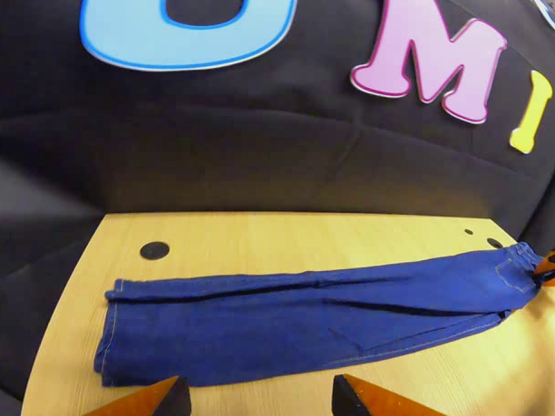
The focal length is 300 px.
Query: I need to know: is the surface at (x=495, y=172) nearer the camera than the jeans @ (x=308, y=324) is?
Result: No
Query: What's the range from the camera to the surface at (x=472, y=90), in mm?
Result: Around 486 mm.
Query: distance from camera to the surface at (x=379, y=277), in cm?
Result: The camera is 47.5 cm from the surface at (x=379, y=277).
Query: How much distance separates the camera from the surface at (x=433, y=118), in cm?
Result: Roughly 51.1 cm.
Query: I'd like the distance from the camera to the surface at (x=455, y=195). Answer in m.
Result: About 0.690 m from the camera.
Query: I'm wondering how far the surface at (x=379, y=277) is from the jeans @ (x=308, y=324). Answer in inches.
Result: Looks like 7.0 in.
